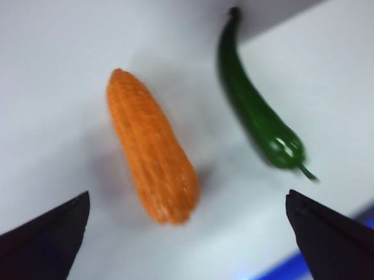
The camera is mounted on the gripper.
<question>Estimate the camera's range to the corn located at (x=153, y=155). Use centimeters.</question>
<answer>Roughly 20.7 cm.</answer>
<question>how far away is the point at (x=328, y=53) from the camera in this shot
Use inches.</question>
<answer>Maybe 11.3 in.</answer>
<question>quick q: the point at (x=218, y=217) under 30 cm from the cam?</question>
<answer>Yes.</answer>
